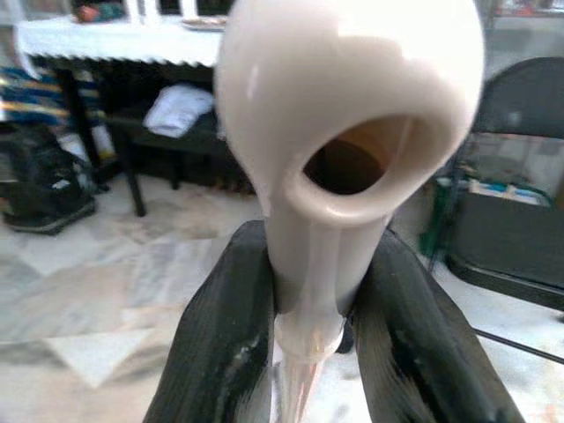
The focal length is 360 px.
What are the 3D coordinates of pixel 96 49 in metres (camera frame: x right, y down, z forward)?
(-0.664, -0.562, 1.244)

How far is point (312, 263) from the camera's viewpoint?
6.6 centimetres

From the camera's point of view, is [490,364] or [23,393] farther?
[23,393]

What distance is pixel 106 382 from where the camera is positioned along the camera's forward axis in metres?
0.925

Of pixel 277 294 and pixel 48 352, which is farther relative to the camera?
pixel 48 352

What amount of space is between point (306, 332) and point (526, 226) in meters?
0.960

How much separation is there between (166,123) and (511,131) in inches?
39.38

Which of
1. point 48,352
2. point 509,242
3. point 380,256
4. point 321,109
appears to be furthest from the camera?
point 48,352

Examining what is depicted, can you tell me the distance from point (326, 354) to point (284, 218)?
65 millimetres

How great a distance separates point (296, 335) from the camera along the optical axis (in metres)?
0.095

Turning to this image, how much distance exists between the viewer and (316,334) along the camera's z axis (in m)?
0.094

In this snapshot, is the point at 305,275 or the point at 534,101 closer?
the point at 305,275

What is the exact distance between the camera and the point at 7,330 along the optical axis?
104.9 centimetres

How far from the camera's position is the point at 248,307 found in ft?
0.206

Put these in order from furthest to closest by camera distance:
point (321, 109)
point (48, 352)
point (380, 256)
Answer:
point (48, 352) → point (380, 256) → point (321, 109)

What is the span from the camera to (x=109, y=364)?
966mm

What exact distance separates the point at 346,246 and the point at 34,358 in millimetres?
1220

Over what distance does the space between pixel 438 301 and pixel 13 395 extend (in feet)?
3.880

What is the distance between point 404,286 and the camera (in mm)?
68

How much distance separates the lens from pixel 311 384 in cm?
12.5

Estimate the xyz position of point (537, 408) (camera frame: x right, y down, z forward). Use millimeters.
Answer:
(627, 496, 894)

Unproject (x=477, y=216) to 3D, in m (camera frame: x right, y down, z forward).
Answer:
(0.472, 0.015, 0.882)
